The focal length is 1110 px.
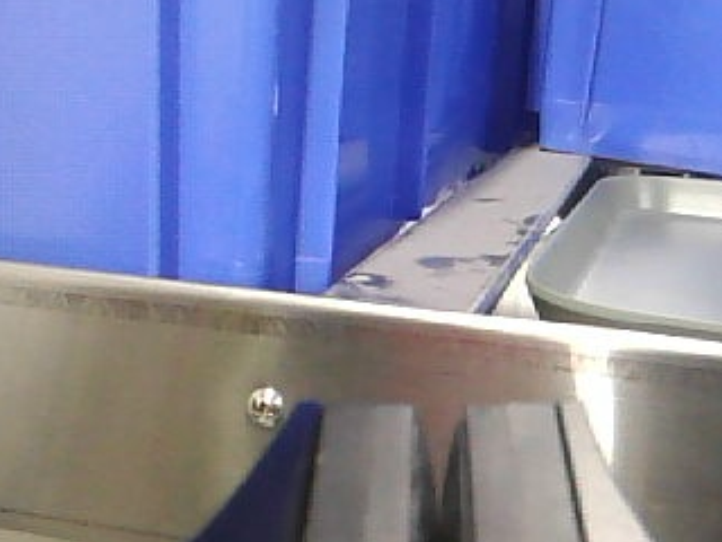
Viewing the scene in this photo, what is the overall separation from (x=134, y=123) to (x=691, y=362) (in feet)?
0.501

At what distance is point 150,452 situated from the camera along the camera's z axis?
10.76 inches

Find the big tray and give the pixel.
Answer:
(678,267)

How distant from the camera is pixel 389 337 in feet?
0.853

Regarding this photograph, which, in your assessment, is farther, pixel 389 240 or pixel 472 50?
pixel 472 50

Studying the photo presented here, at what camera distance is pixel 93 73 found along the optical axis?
11.64 inches

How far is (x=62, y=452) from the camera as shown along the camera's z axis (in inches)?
11.02

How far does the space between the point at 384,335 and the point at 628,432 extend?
0.058m

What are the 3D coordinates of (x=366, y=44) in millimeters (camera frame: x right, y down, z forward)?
(1, -67, 329)

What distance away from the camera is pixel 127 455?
0.900 ft

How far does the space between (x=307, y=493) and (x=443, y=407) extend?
165 millimetres

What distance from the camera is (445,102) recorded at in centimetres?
44.3

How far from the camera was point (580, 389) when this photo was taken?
0.246 m

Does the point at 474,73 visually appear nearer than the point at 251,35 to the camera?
No

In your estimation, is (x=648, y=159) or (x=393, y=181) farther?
(x=648, y=159)

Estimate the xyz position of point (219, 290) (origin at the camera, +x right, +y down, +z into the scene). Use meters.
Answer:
(-0.033, 0.004, 0.268)

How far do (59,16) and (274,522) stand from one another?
0.757ft

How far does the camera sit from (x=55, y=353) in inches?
10.94
